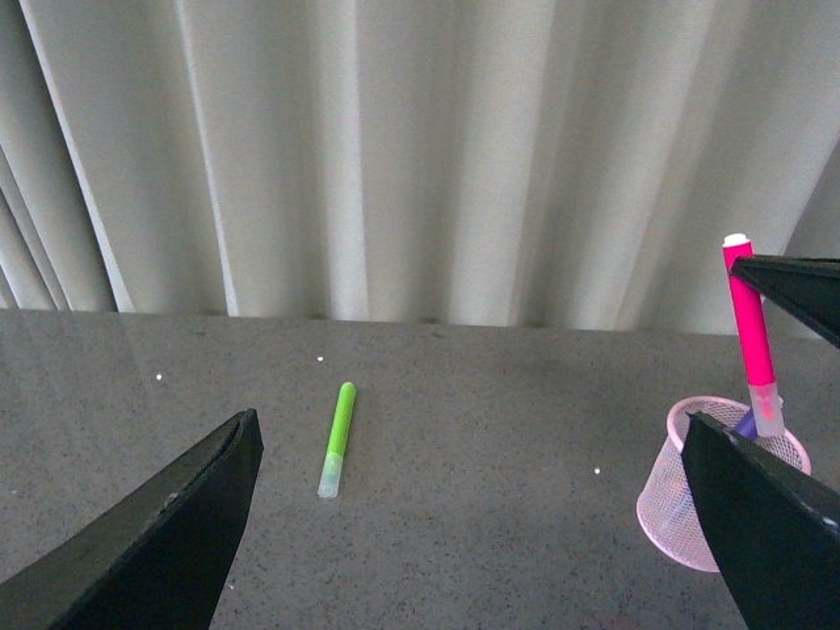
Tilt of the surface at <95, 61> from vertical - 4 deg
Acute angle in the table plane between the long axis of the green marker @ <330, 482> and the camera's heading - 0 deg
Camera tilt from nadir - 59 deg
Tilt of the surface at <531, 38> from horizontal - 86 deg
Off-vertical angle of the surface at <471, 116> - 4 deg
